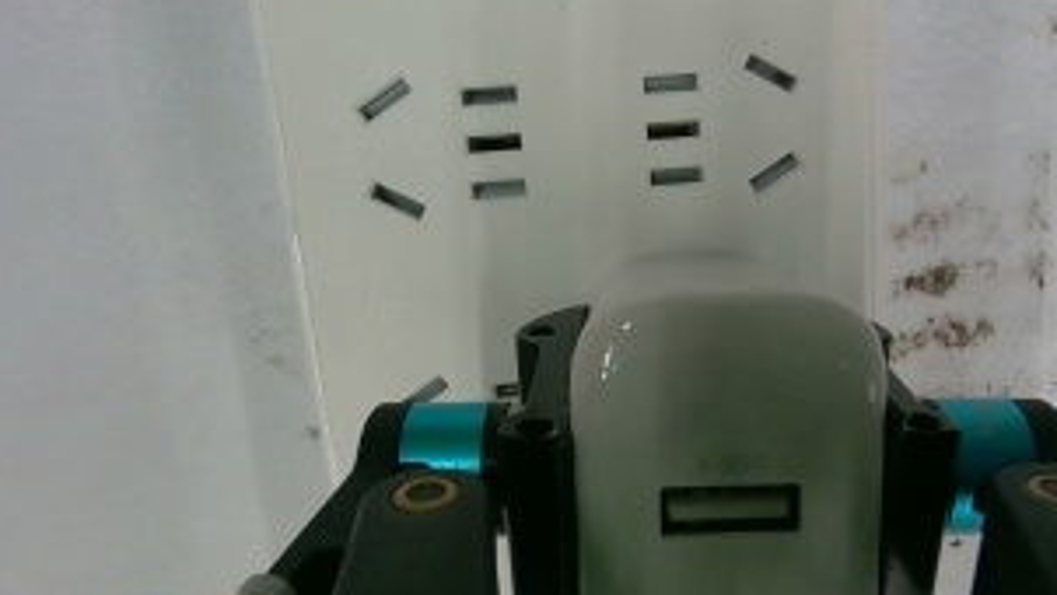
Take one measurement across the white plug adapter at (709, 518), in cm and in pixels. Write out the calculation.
Real size ≈ 3.2 cm
Endpoints: (579, 518), (876, 518)
Size in pixels = 876 - 579 = 297 px
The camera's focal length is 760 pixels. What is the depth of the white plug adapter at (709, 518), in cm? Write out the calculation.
Depth = focal length * real size / size in pixels = 760 * 3.2 / 297 = 8.2 cm
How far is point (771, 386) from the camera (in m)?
0.080
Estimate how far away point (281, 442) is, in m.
0.143
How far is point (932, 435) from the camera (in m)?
0.080
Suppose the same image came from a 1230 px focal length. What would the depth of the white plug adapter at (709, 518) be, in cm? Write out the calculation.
Depth = focal length * real size / size in pixels = 1230 * 3.2 / 297 = 13.3 cm
